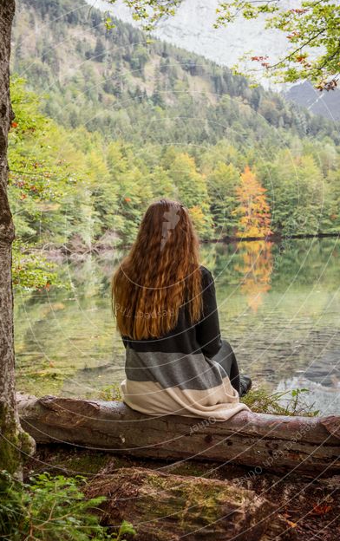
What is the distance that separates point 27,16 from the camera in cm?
5242

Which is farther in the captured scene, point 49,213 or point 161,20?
point 49,213

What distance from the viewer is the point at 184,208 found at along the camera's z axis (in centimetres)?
350

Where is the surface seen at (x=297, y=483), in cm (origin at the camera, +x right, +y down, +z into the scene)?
(85, 140, 330)

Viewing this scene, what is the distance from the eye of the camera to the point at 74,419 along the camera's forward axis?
3779mm

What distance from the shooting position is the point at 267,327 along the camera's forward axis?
12.9m

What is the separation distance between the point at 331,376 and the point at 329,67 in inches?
230

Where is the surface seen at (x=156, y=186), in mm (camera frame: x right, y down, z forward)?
(-238, -1485, 8601)

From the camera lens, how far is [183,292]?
11.1 ft

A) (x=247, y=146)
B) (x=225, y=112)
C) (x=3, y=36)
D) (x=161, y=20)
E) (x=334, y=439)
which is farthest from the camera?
(x=225, y=112)

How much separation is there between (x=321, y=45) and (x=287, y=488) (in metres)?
5.39

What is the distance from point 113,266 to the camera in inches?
786

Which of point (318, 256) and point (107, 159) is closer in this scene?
point (107, 159)

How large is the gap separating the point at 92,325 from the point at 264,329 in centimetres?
476

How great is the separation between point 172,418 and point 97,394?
4.92 metres

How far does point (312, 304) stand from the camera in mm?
15791

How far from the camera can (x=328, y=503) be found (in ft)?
10.2

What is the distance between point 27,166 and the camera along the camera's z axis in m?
7.53

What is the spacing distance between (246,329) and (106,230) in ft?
14.4

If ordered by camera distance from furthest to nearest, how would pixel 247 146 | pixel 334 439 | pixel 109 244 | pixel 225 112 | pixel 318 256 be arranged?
pixel 318 256, pixel 109 244, pixel 225 112, pixel 247 146, pixel 334 439

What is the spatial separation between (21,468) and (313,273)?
2078 centimetres

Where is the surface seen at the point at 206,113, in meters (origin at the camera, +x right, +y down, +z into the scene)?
(0.64, -2.73, 8.35)

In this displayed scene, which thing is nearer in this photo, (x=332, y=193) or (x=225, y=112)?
(x=225, y=112)
